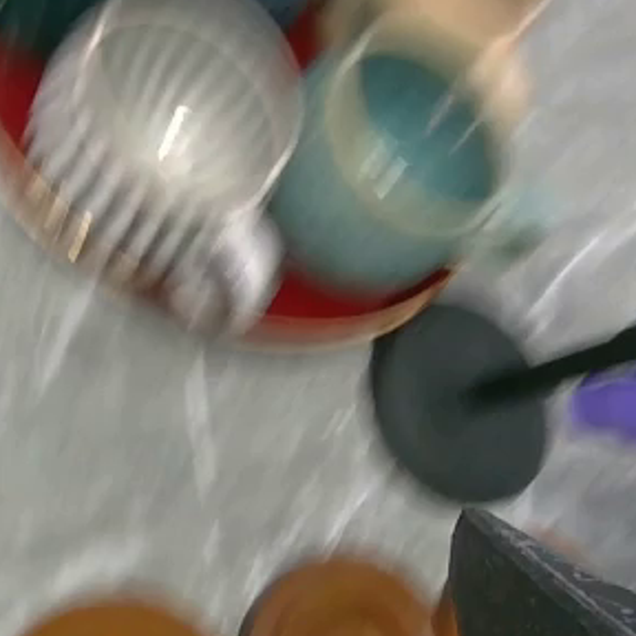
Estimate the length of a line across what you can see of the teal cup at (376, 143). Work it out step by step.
Actual size ≈ 10.4 cm
Opposite edges: (348, 48), (418, 281)
Size in the image = √((418 − 348)² + (281 − 48)²) = 243 px
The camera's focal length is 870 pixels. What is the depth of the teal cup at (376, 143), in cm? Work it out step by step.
Depth = focal length × actual size ÷ size in the image = 870 × 10.4 ÷ 243 = 37.2 cm
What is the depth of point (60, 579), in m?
0.347
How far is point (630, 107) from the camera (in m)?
0.586
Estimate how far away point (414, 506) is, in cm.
43.1
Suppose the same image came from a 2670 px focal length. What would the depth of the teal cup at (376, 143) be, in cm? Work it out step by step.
Depth = focal length × actual size ÷ size in the image = 2670 × 10.4 ÷ 243 = 114.3 cm
